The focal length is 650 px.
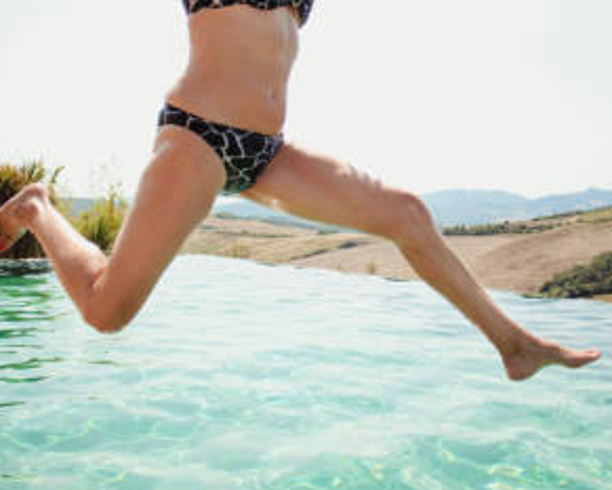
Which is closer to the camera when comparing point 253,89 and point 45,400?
point 253,89

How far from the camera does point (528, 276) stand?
1150cm

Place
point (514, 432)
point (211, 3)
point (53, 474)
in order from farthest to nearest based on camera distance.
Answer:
point (514, 432) → point (53, 474) → point (211, 3)

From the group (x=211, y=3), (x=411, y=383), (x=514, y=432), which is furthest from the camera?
(x=411, y=383)

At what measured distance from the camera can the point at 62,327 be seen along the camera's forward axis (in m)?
6.32

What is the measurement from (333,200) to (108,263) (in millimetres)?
787

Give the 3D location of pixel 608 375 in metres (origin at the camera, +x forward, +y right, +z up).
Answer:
(4.78, 2.23, -0.94)

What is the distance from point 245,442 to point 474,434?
3.93 ft

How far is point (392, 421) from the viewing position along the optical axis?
377 centimetres

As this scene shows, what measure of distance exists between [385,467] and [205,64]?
204 cm

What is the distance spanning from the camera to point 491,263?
41.9 feet

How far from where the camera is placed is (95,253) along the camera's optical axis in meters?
2.53

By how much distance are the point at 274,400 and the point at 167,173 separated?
238 centimetres

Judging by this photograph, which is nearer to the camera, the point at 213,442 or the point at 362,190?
the point at 362,190

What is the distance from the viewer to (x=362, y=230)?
89.9 inches

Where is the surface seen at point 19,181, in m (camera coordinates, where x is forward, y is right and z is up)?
(10.77, -4.54, 1.08)

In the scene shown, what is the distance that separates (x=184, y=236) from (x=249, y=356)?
10.6ft

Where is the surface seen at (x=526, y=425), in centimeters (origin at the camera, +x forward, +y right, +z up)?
(370, 124, -98)

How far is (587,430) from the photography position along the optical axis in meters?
3.63

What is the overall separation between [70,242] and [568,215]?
14774mm

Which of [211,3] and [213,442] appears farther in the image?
[213,442]

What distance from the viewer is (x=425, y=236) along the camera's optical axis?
2266 mm

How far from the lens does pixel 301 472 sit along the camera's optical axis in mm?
3117
